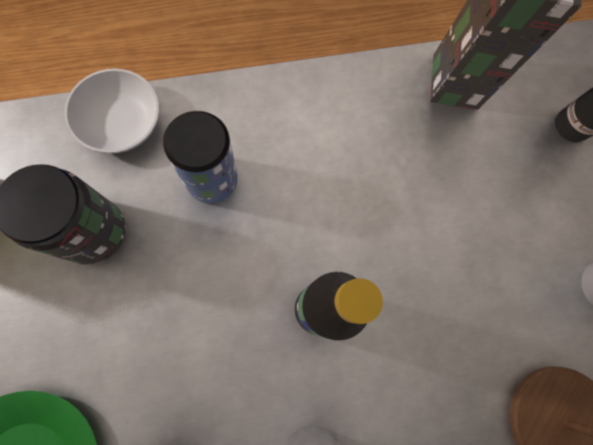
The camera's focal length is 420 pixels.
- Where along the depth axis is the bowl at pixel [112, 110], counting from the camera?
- Depth: 21.2 inches.
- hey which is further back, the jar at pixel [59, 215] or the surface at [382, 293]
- That's the surface at [382, 293].
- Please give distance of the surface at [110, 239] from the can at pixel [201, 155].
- I'd say 6.1 inches.
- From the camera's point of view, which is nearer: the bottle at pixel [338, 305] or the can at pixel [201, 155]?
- The bottle is nearer the lens.
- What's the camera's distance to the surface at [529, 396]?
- About 19.0 inches from the camera.
